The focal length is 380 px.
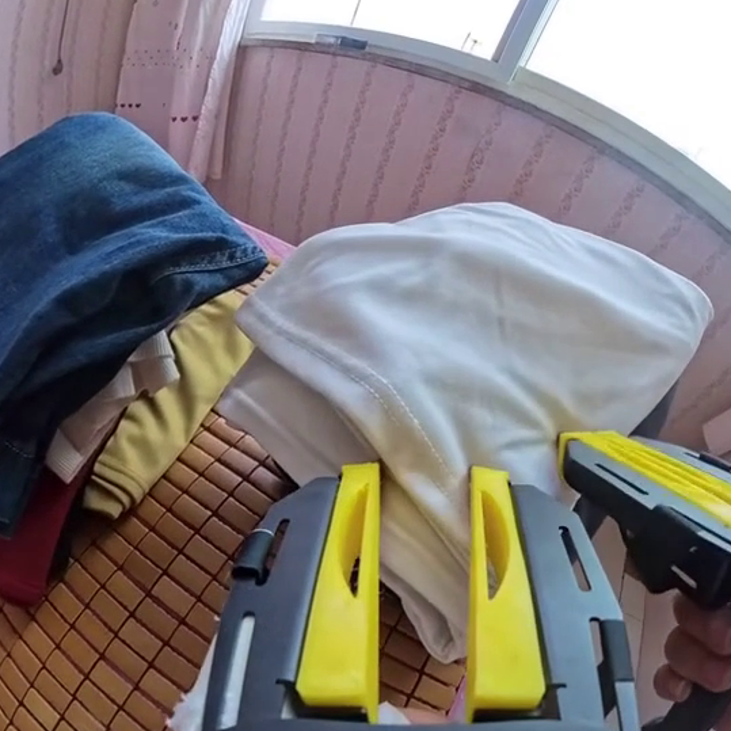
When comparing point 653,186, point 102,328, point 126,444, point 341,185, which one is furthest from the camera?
point 341,185

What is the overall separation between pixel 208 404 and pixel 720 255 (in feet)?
4.836

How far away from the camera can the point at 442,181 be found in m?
1.309

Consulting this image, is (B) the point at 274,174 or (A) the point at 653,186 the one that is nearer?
(A) the point at 653,186

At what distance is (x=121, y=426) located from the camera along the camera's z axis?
0.471 m

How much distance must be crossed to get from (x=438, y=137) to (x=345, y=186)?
16.76 inches

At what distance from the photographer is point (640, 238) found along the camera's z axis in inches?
40.62

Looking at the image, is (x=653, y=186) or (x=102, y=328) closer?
(x=102, y=328)

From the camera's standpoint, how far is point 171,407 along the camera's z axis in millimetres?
522

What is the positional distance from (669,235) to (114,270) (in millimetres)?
1397

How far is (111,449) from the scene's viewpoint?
44.2 centimetres

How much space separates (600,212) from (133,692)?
1.547 metres

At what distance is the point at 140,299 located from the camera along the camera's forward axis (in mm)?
291

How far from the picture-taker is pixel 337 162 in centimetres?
146.7

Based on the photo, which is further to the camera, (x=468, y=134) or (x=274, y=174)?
(x=274, y=174)

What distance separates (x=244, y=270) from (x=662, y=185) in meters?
1.266

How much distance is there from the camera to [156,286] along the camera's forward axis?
0.294m

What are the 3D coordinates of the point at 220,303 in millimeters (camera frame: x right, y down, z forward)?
(-249, -114, 649)

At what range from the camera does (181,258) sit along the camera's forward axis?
0.302 m

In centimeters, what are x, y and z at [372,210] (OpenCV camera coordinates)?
(1.2, -62.1, 150.5)

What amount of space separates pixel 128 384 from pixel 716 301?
1554 millimetres

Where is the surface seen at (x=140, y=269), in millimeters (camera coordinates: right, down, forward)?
(-179, -84, 281)

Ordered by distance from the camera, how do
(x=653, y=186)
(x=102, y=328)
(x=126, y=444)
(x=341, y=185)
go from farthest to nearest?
1. (x=341, y=185)
2. (x=653, y=186)
3. (x=126, y=444)
4. (x=102, y=328)
